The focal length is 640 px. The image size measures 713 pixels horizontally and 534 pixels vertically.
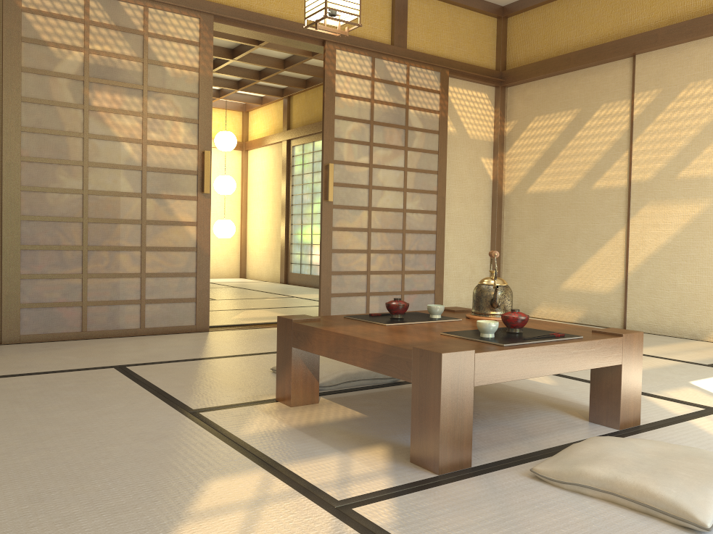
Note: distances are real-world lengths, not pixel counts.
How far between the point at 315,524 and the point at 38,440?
3.58 ft

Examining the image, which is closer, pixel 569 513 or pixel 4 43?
pixel 569 513

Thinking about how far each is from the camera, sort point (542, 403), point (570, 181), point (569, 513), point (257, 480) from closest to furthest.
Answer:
point (569, 513)
point (257, 480)
point (542, 403)
point (570, 181)

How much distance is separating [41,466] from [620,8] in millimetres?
5357

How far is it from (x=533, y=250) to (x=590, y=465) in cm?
453

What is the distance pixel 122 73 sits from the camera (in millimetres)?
4229

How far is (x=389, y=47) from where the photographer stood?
5.50 metres

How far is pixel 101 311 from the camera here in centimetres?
422

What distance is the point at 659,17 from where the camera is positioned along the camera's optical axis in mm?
5014

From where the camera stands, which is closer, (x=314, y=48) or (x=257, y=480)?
(x=257, y=480)

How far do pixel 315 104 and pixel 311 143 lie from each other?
0.55m

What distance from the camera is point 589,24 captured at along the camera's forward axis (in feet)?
18.2

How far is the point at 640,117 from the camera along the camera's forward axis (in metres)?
5.16

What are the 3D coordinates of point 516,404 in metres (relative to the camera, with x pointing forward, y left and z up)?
(2.67, -0.66, -0.57)

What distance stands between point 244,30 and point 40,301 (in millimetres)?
2402

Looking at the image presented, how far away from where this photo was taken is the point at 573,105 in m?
5.71

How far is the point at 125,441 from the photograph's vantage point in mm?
2075

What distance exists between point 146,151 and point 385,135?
2.05m

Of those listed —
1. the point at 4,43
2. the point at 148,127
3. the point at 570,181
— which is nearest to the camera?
the point at 4,43

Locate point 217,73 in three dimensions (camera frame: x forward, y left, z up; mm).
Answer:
(8641, 1875, 2608)

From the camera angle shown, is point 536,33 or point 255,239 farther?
point 255,239

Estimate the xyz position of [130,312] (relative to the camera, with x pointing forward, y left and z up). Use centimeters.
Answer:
(433, 152, -31)

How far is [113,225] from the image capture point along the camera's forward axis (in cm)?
424
